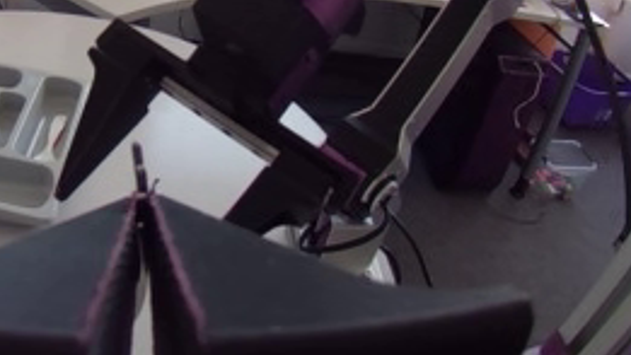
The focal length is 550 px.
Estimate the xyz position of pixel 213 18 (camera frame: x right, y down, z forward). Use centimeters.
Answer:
(-4.5, -7.3, 24.0)

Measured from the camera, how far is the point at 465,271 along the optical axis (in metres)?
1.69

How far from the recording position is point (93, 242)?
71 millimetres

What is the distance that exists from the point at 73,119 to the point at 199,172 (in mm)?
175

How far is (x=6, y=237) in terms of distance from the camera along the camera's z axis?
0.51 meters

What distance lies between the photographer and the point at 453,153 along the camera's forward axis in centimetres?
192.4

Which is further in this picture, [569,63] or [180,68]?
[569,63]

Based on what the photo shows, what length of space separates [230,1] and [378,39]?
8.122 ft

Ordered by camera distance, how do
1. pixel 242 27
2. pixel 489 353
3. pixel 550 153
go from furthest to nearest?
pixel 550 153 > pixel 242 27 > pixel 489 353

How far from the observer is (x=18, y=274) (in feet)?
0.18

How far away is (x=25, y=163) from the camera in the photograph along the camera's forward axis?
0.55 meters

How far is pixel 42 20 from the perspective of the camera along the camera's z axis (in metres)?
0.89

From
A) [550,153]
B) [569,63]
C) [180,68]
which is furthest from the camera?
[550,153]

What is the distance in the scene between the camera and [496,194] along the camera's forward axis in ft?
6.74

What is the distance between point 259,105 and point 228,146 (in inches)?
18.53

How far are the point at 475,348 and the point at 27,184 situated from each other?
24.21 inches

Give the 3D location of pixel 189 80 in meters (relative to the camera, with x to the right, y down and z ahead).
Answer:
(-0.064, -0.049, 0.272)

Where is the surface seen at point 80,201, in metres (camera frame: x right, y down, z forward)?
(-0.260, 0.033, 0.577)

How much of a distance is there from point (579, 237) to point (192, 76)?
203.0 centimetres

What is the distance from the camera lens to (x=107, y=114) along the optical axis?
0.873ft

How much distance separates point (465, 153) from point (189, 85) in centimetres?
170.1

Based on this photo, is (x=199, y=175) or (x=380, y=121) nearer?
(x=380, y=121)

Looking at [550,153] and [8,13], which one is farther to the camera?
[550,153]
